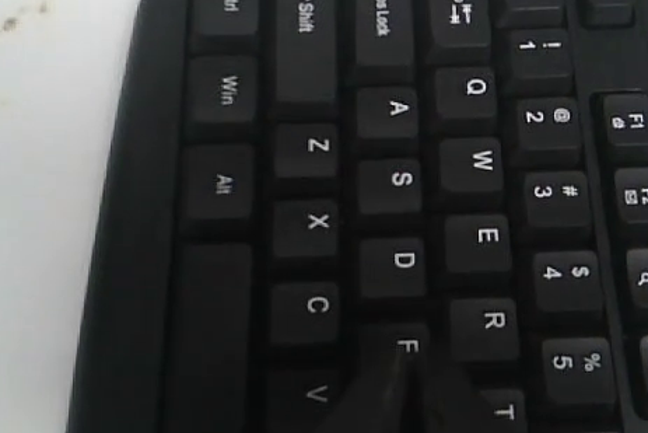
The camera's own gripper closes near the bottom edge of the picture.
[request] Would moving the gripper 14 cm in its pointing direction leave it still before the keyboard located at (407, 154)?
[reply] Nope
